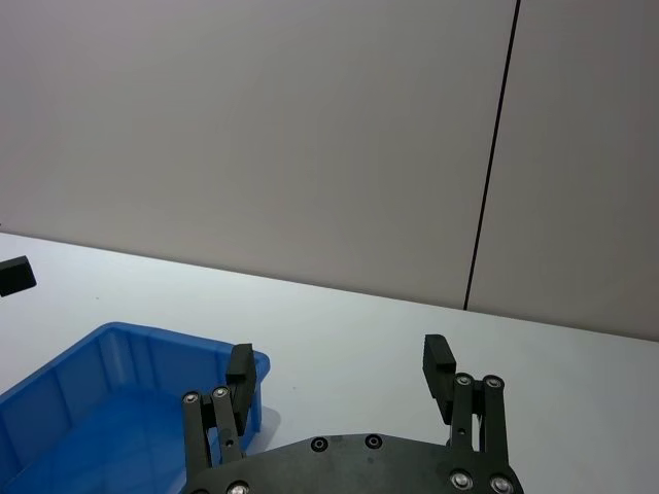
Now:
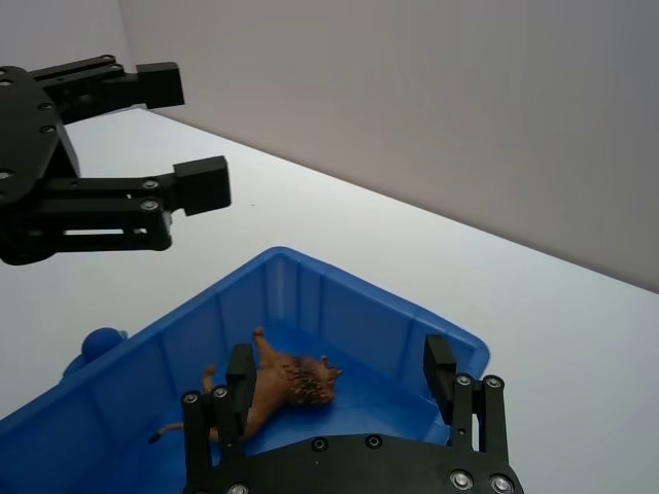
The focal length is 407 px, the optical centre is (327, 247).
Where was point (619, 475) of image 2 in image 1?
[382, 428]
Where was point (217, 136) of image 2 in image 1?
[58, 243]
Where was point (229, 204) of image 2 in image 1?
[34, 285]
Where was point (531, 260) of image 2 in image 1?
[334, 298]
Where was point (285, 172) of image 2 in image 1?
[128, 265]
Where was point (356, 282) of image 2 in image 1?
[174, 336]
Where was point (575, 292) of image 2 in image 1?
[363, 314]
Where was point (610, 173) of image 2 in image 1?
[366, 225]
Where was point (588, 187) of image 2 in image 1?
[357, 237]
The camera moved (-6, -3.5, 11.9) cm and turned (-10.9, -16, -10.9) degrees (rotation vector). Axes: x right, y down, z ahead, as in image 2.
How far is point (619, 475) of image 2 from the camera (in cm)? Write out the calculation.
Match in image 1: (382, 428)
Lens distortion: small
Corrected for the turn = (382, 428) rotated by (10.9, 16, 10.9) degrees = (468, 368)
Shift in x = 468 - 619 = -151 px
Pixels from centre = 468 - 327 = 141 px
Depth = (focal length * move right - pixels from centre * move ahead) / shift = (407 * (-6) - 141 * 11.9) / (-151) = (-2442 - 1677.9) / (-151) = -4119.9 / (-151) = 27.3 cm
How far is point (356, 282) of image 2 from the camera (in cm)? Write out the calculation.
Match in image 1: (174, 336)
Lens distortion: small
Corrected for the turn = (174, 336) rotated by (10.9, 16, 10.9) degrees = (290, 236)
Shift in x = 290 - 356 = -66 px
Pixels from centre = 290 - 327 = -37 px
Depth = (focal length * move right - pixels from centre * move ahead) / shift = (407 * (-6) - (-37) * 11.9) / (-66) = (-2442 - (-440.3)) / (-66) = -2001.7 / (-66) = 30.3 cm
